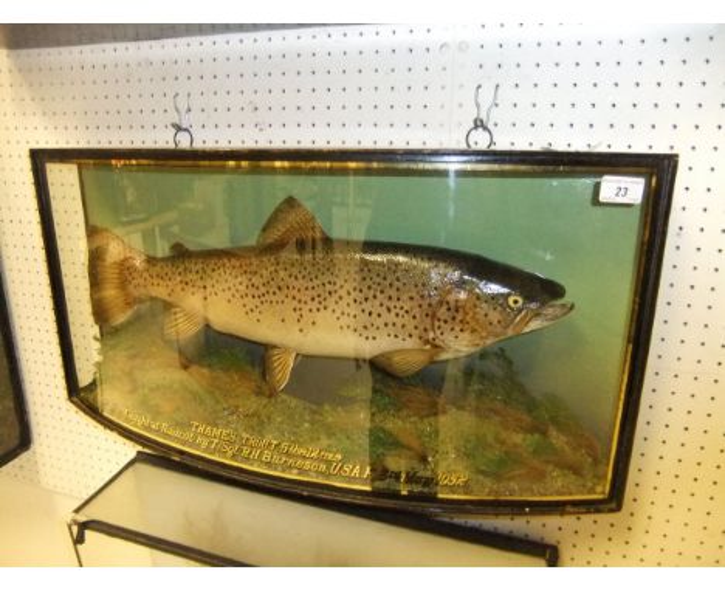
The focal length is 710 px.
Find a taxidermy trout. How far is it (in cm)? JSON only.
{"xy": [326, 295], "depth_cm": 93.1}
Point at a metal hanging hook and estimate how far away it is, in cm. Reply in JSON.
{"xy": [481, 120], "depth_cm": 88.8}
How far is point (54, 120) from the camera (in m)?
1.08
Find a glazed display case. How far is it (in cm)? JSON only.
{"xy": [363, 316], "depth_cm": 92.2}
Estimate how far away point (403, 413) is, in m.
0.96
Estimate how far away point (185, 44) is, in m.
0.97
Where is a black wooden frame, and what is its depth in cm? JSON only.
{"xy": [394, 158], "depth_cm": 86.8}
